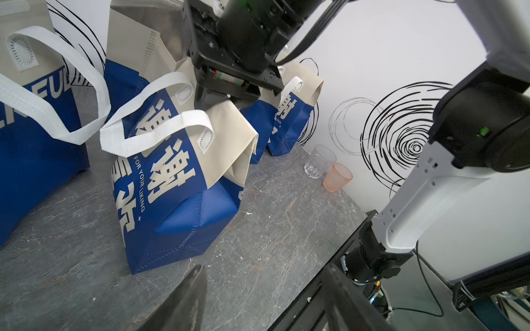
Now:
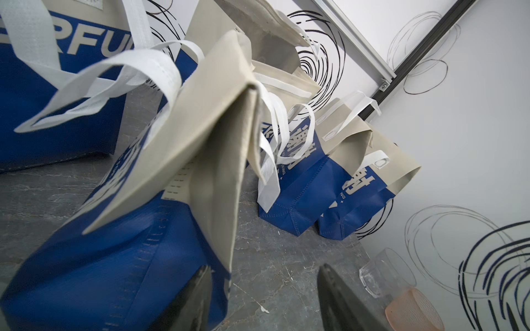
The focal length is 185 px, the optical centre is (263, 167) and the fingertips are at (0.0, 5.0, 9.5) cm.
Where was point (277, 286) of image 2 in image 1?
[253, 198]
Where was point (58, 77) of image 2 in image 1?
[73, 137]
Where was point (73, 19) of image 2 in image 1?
[27, 85]
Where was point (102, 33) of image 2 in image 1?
[46, 82]
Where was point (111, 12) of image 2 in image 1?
[45, 61]
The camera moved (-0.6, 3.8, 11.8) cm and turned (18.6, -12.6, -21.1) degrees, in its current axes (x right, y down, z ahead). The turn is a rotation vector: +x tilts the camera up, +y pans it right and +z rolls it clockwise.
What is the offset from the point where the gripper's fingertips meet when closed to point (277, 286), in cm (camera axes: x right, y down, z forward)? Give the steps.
Same point in image 1: (253, 198)
Lens distortion: small, but non-square pixels can throw off triangulation
Estimated depth ~ 31.8 cm
Right of the camera ~ 2.5 cm
Down from the camera ~ 19.1 cm
From the fingertips = (right, down, depth) - fingertips = (2.5, 19.1, 31.8) - (0.0, 5.0, 9.5) = (2.5, 14.1, 22.3) cm
Would closing now pinch that exact spot? no
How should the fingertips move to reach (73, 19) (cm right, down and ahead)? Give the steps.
Same point in image 1: (27, 85)
Lens distortion: small
Corrected for the turn = (27, 85) rotated by (-18.6, 12.6, 21.1) degrees = (151, 108)
Parallax in y = 108 - 19 = 89 px
Pixels from centre = 108 - 167 = -59 px
Depth = (focal length * move down - pixels from centre * move ahead) / parallax = (185 * 3.8 - (-59) * 11.8) / 89 = (703 - (-696.2)) / 89 = 1399.2 / 89 = 15.7 cm
Right of the camera ~ -16.1 cm
Down from the camera ~ -11.8 cm
From the fingertips = (right, down, depth) - fingertips = (-16.1, -11.8, 15.7) - (0.0, 5.0, 9.5) = (-16.1, -16.8, 6.2) cm
Would closing now pinch that exact spot? no
